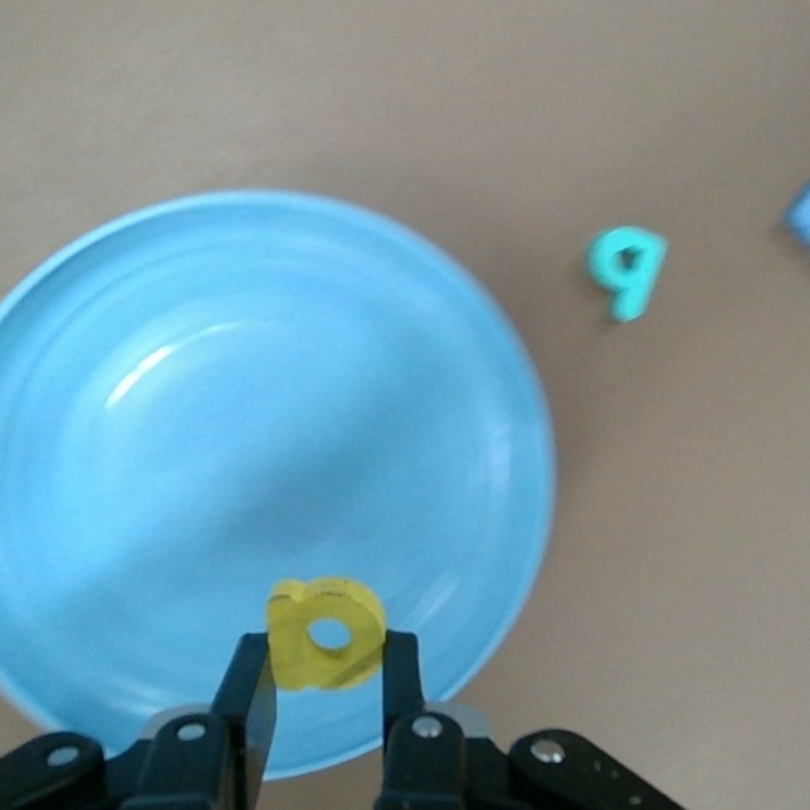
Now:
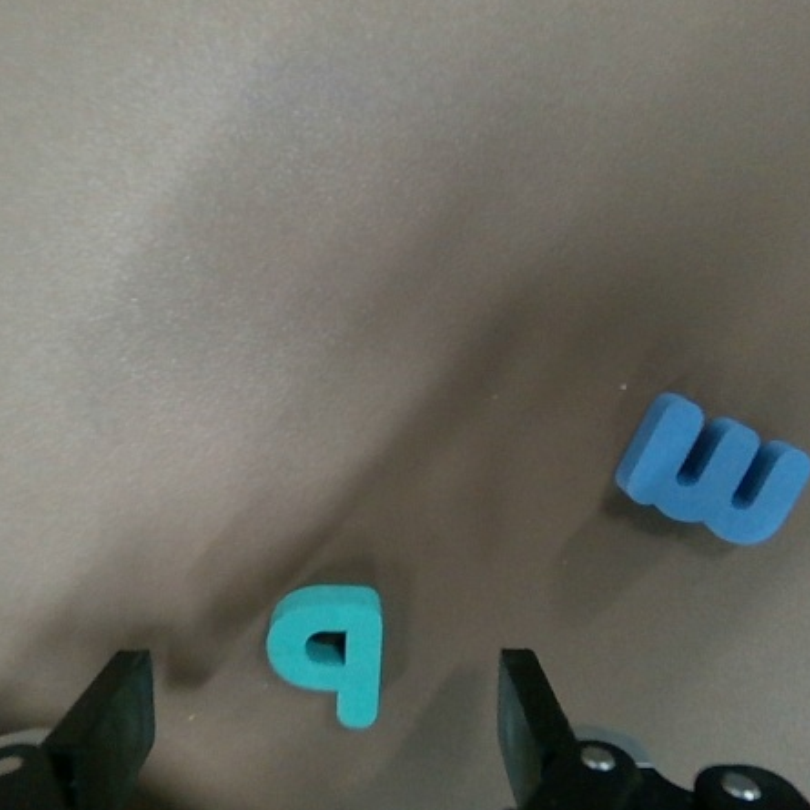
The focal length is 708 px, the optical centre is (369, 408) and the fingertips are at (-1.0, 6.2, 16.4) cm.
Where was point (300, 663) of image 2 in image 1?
[611, 263]
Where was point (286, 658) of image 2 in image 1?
[599, 264]
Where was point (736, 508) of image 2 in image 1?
out of view
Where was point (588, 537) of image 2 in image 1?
[760, 243]
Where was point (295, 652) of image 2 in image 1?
[606, 261]
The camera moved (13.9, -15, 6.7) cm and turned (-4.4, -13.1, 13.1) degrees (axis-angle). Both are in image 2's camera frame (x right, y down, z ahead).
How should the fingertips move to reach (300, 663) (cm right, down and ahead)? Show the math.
In image 1: (611, 263)
Lens distortion: small
Corrected for the turn = (611, 263) rotated by (4.4, 13.1, -13.1) degrees = (764, 108)
Shift in y = 108 - 663 = -555 px
Pixels from centre = 108 - 408 = -300 px
Depth = (focal length * move down - pixels from centre * move ahead) / shift = (708 * (-15) - (-300) * 6.7) / (-555) = (-10620 - (-2010)) / (-555) = -8610 / (-555) = 15.5 cm
Right of the camera = (x - centre x) * depth / focal length = (300 - 369) * 15.5 / 708 = -1.5 cm
Down from the camera = (y - centre y) * depth / focal length = (663 - 408) * 15.5 / 708 = 5.6 cm
Offset = (right, down, depth) - fingertips = (-1.5, 5.6, 15.5) - (-1.0, 6.2, 16.4) = (-0.5, -0.6, -0.9) cm
Between the fingers? yes
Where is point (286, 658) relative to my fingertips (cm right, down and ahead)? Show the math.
In image 1: (599, 264)
Lens distortion: small
Corrected for the turn = (599, 264) rotated by (4.4, 13.1, -13.1) degrees = (750, 113)
Shift in y = 113 - 658 = -545 px
Pixels from centre = 113 - 408 = -295 px
Depth = (focal length * move down - pixels from centre * move ahead) / shift = (708 * (-15) - (-295) * 6.7) / (-545) = (-10620 - (-1976.5)) / (-545) = -8643.5 / (-545) = 15.9 cm
Right of the camera = (x - centre x) * depth / focal length = (286 - 369) * 15.9 / 708 = -1.9 cm
Down from the camera = (y - centre y) * depth / focal length = (658 - 408) * 15.9 / 708 = 5.6 cm
Offset = (right, down, depth) - fingertips = (-1.9, 5.6, 15.9) - (-1.0, 6.2, 16.4) = (-0.9, -0.6, -0.5) cm
Between the fingers? yes
